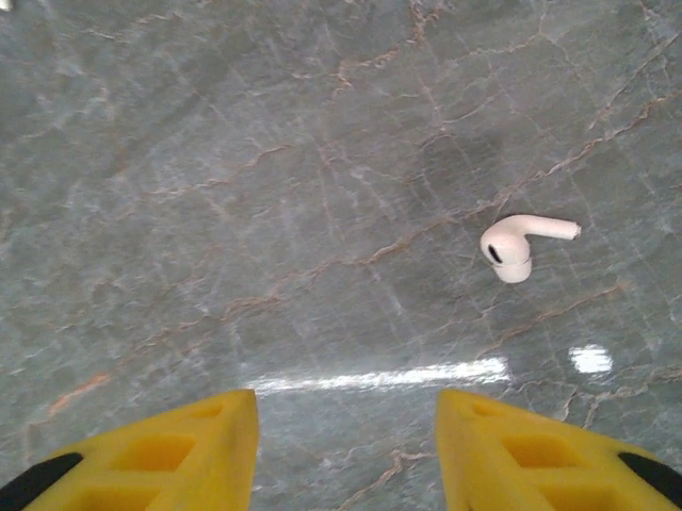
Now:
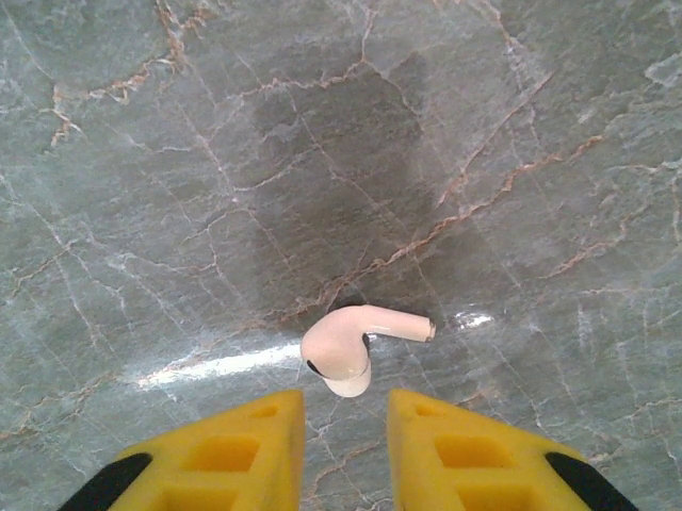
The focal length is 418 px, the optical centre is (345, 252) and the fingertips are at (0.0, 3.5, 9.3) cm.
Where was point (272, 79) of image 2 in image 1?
[477, 48]
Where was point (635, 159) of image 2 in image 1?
out of view
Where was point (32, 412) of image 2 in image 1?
[279, 284]
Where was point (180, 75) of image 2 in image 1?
[418, 49]
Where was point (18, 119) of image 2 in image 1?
[316, 81]
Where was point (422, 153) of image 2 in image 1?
[578, 93]
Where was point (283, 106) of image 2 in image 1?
[483, 65]
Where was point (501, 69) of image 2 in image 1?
[640, 32]
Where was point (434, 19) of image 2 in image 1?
[591, 3]
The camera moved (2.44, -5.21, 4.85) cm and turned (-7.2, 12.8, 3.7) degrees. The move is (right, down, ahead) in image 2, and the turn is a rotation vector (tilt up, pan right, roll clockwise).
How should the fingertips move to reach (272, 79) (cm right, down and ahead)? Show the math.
In image 1: (477, 48)
Lens distortion: small
With the camera's turn undone = (477, 48) rotated by (7.2, -12.8, -3.7) degrees = (370, -17)
Shift in x = 370 − 272 = 98 px
Pixels from centre = 370 − 345 = 25 px
Depth = (focal length × move right − pixels from centre × move ahead) ÷ shift = (418 × 2.44 − 25 × 4.85) ÷ 98 = (1019.92 − 121.25) ÷ 98 = 898.67 ÷ 98 = 9.2 cm
Right of the camera = (x − centre x) × depth ÷ focal length = (272 − 345) × 9.2 ÷ 418 = -1.6 cm
Down from the camera = (y − centre y) × depth ÷ focal length = (79 − 252) × 9.2 ÷ 418 = -3.8 cm
Offset = (right, down, depth) − fingertips = (-1.6, -3.8, 9.2) − (0.0, 3.5, 9.3) = (-1.6, -7.3, -0.1) cm
If I closed now, would that point be between the fingertips? no
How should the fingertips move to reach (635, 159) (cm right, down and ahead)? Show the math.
In image 1: out of view, so can't triangulate
Estimated depth ≈ 9.3 cm
Right of the camera = (x − centre x) × depth ÷ focal length = (635 − 345) × 9.3 ÷ 418 = 6.5 cm
Down from the camera = (y − centre y) × depth ÷ focal length = (159 − 252) × 9.3 ÷ 418 = -2.1 cm
Offset = (right, down, depth) − fingertips = (6.5, -2.1, 9.3) − (0.0, 3.5, 9.3) = (6.5, -5.6, 0.0) cm
If I closed now, would that point be between the fingertips? no
